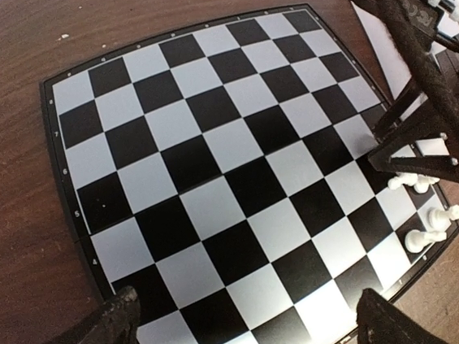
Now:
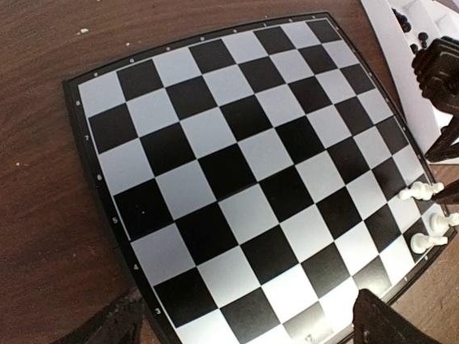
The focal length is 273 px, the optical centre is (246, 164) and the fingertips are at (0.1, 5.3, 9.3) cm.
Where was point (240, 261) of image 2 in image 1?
[201, 259]
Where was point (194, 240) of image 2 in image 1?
[153, 235]
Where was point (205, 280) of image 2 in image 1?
[164, 278]
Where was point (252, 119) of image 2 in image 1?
[219, 109]
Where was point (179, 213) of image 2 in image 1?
[139, 207]
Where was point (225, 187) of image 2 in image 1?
[187, 179]
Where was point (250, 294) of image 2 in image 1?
[213, 295]
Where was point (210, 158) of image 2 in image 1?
[172, 151]
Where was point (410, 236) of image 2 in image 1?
[404, 233]
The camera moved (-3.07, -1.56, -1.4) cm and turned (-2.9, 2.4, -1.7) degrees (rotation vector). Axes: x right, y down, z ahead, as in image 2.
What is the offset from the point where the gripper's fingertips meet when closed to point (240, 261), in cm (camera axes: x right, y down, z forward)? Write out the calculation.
Same point in image 1: (201, 259)
Lens distortion: small
With the camera's turn undone = (201, 259) rotated by (2.9, -2.4, 1.7) degrees = (187, 243)
Shift in x = 187 - 240 = -53 px
Pixels from centre = 187 - 246 = -59 px
Depth = (focal length * move right - pixels from centre * move ahead) / shift = (273 * (-3.07) - (-59) * (-1.4)) / (-53) = (-838.11 - 82.6) / (-53) = -920.71 / (-53) = 17.4 cm
Right of the camera ~ -0.4 cm
Down from the camera ~ 6.4 cm
Offset = (right, down, depth) - fingertips = (-0.4, 6.4, 17.4) - (0.1, 5.3, 9.3) = (-0.5, 1.1, 8.1) cm
Is that point where the fingertips would close? no
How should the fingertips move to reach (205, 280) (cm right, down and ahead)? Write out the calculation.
Same point in image 1: (164, 278)
Lens distortion: too large to triangulate
Depth by eye ~ 16.4 cm
Right of the camera ~ -2.6 cm
Down from the camera ~ 7.4 cm
Offset = (right, down, depth) - fingertips = (-2.6, 7.4, 16.4) - (0.1, 5.3, 9.3) = (-2.7, 2.1, 7.1) cm
Is that point where the fingertips would close? no
